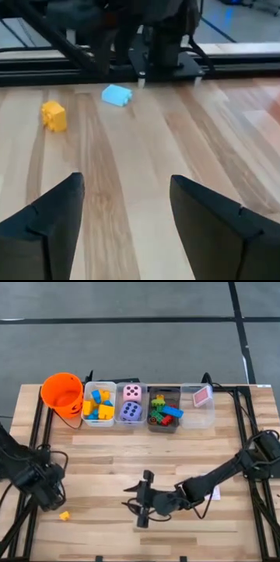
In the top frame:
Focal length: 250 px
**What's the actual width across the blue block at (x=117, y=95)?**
~4.7 cm

